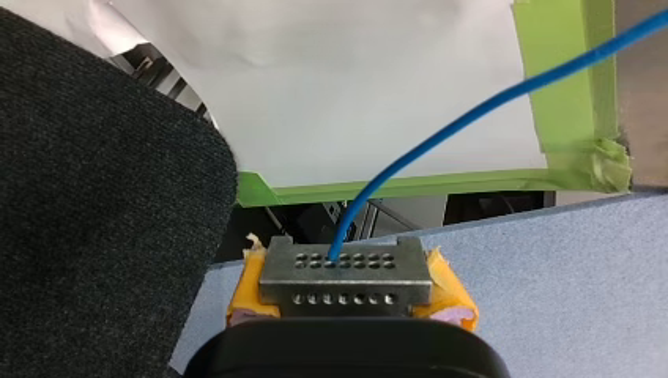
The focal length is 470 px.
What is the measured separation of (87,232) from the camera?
13.32 inches

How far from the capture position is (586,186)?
321 mm

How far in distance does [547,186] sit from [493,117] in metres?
0.077

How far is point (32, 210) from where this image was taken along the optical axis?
1.058 feet

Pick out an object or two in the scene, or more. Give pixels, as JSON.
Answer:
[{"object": "blue cable", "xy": [352, 211]}]

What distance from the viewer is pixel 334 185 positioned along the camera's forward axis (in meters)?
0.415

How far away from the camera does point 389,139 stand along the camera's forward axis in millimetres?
342

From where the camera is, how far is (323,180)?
41.4 cm

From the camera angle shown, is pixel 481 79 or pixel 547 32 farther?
pixel 481 79

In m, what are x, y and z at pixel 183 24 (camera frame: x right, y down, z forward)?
(-0.107, -0.125, 0.335)

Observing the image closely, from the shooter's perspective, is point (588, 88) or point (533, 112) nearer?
point (588, 88)

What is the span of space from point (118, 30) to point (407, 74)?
22.5cm

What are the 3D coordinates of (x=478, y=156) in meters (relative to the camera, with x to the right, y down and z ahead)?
(0.099, -0.032, 0.330)

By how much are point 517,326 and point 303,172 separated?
0.232 meters

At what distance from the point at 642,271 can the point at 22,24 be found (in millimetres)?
495

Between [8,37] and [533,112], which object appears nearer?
[533,112]

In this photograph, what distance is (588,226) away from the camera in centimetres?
33.1

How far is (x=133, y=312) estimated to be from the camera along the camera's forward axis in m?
0.345
